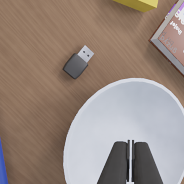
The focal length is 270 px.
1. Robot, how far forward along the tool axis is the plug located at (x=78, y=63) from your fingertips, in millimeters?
About 118 mm.
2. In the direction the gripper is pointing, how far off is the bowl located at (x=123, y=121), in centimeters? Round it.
About 12 cm.
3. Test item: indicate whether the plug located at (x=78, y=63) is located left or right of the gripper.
Left.
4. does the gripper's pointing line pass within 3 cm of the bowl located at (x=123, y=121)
No.
